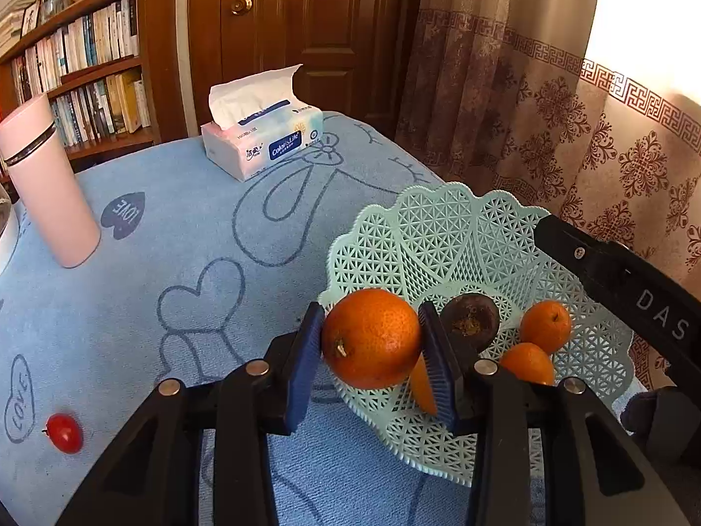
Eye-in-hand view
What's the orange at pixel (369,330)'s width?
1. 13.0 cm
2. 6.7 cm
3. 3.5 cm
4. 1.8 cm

3. 3.5 cm

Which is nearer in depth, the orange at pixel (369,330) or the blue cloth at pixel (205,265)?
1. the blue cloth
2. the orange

2. the orange

